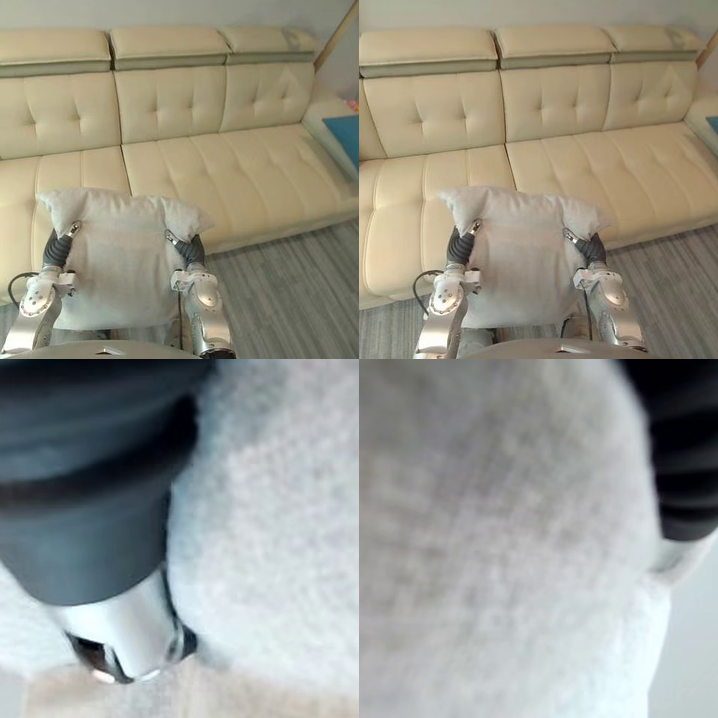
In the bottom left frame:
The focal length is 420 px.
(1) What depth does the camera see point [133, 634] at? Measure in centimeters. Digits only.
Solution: 8.1
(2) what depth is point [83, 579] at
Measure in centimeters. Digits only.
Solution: 7.0
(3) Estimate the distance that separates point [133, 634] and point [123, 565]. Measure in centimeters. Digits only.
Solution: 1.7
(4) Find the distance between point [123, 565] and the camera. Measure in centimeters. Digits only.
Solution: 7.1
